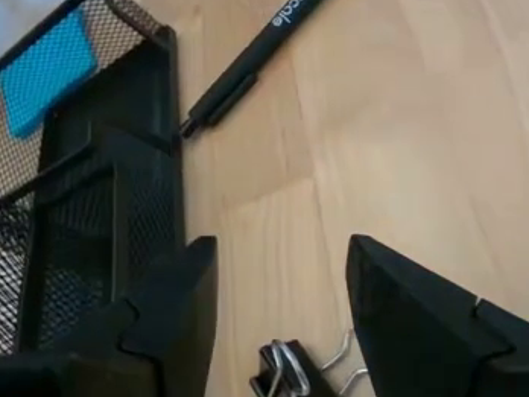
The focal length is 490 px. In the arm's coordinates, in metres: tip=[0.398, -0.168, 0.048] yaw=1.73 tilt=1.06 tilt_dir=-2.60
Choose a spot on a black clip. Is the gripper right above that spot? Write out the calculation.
Black clip: at (300, 387)
Spot straight below the gripper: (362, 327)
Offset right in the picture ≈ -0.020 m
Offset up in the picture ≈ -0.015 m
Picture right, in the arm's axes = (cos(yaw), sin(yaw)) = (cos(1.73), sin(1.73)) = (-0.159, 0.987)
Picture up, in the arm's axes = (-sin(yaw), cos(yaw)) = (-0.987, -0.159)
Move = offset right * picture right + offset up * picture up = -0.020 * (-0.159, 0.987) + (-0.015) * (-0.987, -0.159) = (0.018, -0.017) m
Target = tip + move = (0.398, -0.168) + (0.018, -0.017) = (0.416, -0.185) m
Length of the move = sqrt(0.018^2 + (-0.017)^2) = 0.025 m
Lined up (within 0.02 m)? 0.025 >= 0.02, so no
